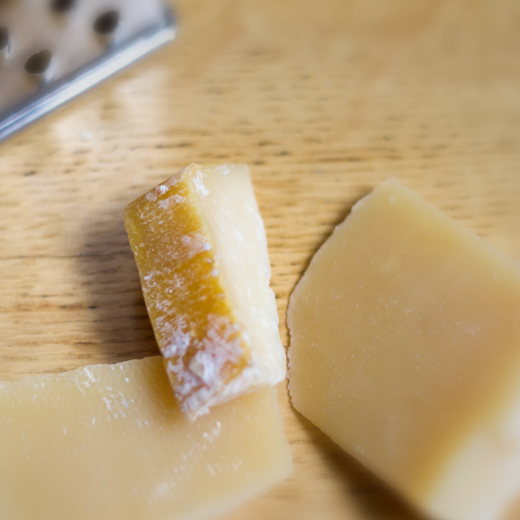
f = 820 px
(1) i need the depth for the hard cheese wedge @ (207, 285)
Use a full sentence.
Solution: The z-distance from the camera to the hard cheese wedge @ (207, 285) is 5.2 inches.
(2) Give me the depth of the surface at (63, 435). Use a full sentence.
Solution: The range from the camera to the surface at (63, 435) is 5.5 inches.
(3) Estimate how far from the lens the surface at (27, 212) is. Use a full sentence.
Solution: Seen from the camera, the surface at (27, 212) lies at a depth of 6.2 inches.
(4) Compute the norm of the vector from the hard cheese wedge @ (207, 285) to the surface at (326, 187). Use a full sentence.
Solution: The hard cheese wedge @ (207, 285) and the surface at (326, 187) sit about 1.7 inches from each other.
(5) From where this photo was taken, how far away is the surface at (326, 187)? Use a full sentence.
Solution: The surface at (326, 187) lies at roughly 6.4 inches from the camera.
